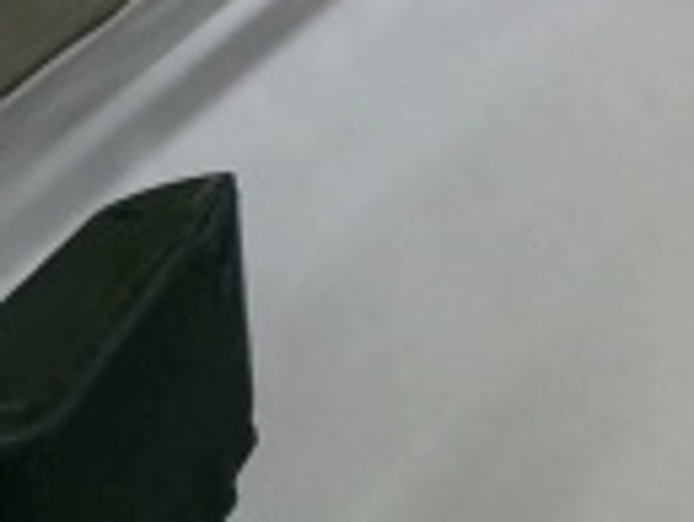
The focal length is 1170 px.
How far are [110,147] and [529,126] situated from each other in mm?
70

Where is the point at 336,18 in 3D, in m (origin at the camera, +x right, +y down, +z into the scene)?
(-0.001, -0.043, 0.207)

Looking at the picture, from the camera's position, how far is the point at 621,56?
20.7 cm

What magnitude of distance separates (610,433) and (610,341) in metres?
0.01

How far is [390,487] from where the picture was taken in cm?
18.0

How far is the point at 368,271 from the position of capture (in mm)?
191

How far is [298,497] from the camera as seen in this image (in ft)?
0.59

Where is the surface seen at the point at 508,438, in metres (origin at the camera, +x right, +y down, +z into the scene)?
(0.026, 0.027, 0.183)

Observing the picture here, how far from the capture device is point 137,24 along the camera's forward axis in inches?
8.05

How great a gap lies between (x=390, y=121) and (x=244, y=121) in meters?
0.02

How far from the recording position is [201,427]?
8.9 centimetres

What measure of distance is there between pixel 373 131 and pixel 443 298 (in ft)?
0.10

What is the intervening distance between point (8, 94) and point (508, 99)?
0.270 ft

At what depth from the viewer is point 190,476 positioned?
88 millimetres

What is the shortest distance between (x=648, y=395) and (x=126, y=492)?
124 mm

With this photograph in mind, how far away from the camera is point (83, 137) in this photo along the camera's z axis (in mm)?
197

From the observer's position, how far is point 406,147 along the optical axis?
0.20 metres

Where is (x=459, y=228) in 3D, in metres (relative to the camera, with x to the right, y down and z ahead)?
(0.019, -0.005, 0.194)
